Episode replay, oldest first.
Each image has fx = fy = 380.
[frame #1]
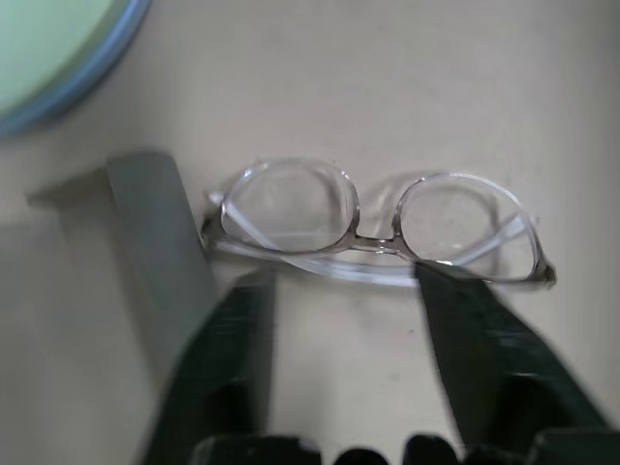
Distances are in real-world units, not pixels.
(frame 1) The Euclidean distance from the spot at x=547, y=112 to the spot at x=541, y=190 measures 3.1cm.
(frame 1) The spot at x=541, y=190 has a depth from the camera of 14.9cm.
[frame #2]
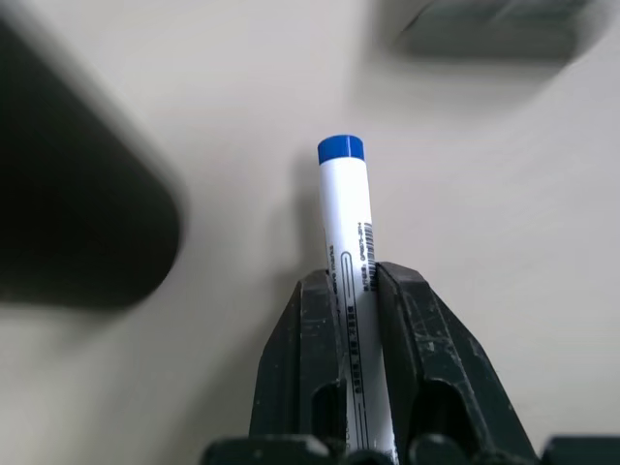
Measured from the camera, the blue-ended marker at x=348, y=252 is 9.8cm away.
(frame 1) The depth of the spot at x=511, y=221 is 15.0cm.
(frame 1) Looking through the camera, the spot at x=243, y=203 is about 16.6cm away.
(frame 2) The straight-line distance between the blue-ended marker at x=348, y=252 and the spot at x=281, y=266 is 2.8cm.
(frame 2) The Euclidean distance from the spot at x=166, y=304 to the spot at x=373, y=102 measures 9.3cm.
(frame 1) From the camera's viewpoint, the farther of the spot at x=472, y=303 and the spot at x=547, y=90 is the spot at x=547, y=90.
